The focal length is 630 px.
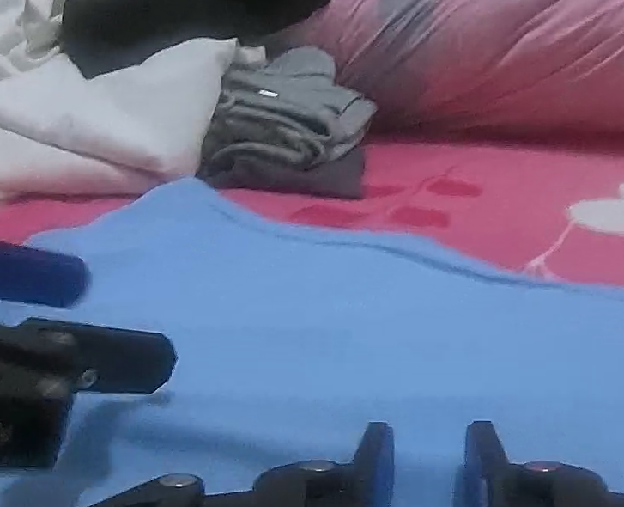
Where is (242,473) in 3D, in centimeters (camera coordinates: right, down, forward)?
(-1.9, 5.4, 15.3)

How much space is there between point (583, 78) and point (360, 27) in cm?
24.9

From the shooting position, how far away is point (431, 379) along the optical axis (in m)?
0.216

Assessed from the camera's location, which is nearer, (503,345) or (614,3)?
(503,345)

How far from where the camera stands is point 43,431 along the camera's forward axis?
0.374 feet

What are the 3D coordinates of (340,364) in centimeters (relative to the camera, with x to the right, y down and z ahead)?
(1.0, 3.9, 22.6)

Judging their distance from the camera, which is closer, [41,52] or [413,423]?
[413,423]

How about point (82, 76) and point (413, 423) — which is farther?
point (82, 76)

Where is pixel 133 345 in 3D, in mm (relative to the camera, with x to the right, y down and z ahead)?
(-49, 24, 169)

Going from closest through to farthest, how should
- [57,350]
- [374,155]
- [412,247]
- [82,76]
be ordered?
[57,350] → [412,247] → [82,76] → [374,155]

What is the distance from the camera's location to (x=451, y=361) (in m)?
0.229

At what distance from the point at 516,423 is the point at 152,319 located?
150 millimetres

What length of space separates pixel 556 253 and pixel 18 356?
33.7 cm

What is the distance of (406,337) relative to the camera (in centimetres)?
24.9

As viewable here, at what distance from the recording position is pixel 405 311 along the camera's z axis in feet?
0.893

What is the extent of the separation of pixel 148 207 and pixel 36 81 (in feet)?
0.785

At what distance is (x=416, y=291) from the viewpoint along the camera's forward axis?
0.959ft

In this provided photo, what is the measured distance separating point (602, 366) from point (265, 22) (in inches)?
21.48

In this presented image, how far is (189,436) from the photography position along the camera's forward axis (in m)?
0.168

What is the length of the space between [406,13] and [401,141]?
14.5 centimetres

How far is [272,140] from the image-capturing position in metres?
0.548

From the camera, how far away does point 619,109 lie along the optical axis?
0.644 m

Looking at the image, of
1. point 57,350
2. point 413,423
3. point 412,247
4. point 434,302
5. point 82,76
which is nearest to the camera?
point 57,350
